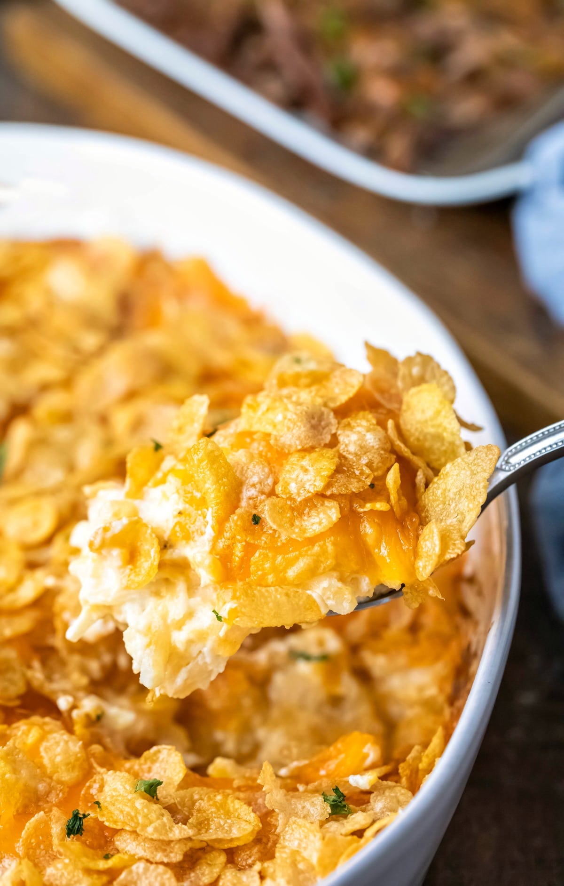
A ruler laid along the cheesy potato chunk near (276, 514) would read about 0.100 meters.
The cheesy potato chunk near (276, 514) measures 0.056 meters across.
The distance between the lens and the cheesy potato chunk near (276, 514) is 0.278 meters.
